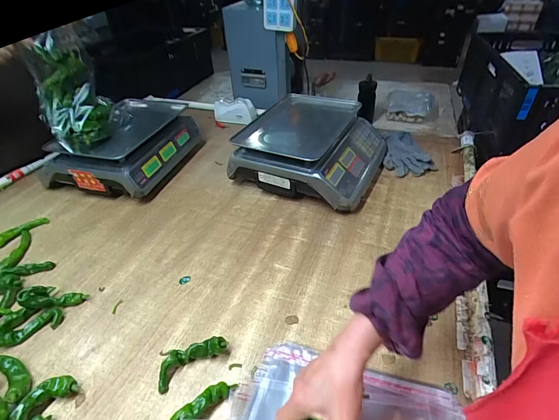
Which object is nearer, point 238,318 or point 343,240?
point 238,318

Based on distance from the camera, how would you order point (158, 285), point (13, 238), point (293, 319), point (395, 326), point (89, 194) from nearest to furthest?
point (395, 326)
point (293, 319)
point (158, 285)
point (13, 238)
point (89, 194)

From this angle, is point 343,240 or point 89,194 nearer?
point 343,240

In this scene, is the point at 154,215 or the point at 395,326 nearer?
the point at 395,326

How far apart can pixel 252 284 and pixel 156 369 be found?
0.684 feet

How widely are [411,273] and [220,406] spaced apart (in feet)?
1.033

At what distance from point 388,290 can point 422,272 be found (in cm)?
4.6

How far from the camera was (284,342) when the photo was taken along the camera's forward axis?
51.9 centimetres

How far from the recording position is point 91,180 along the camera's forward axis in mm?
841

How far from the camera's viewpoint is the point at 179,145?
3.179 feet

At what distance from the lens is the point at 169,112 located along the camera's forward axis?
3.441 ft

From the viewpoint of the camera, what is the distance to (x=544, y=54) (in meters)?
1.202

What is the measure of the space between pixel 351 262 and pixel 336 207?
14.3 cm

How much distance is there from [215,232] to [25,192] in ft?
2.088

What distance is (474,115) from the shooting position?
1123mm

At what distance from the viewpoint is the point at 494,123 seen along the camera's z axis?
94.2 centimetres

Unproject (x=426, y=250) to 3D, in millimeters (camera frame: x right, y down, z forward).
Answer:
(162, 44, 360)

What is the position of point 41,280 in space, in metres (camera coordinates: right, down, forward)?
(-0.480, 0.143, 0.659)

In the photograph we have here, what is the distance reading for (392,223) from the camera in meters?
0.725

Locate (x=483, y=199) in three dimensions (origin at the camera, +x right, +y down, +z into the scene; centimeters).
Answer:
(20.0, -1.1, 32.0)

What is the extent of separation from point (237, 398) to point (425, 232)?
338 mm

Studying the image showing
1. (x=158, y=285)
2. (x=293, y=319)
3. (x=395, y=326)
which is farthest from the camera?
(x=158, y=285)

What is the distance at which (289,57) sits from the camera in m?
1.389
